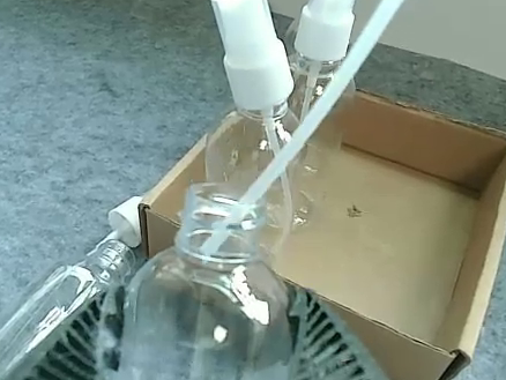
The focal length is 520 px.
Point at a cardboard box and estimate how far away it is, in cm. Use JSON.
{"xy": [489, 223], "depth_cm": 25.7}
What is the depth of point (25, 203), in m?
0.296
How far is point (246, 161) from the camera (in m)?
0.210
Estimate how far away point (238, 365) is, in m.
0.114
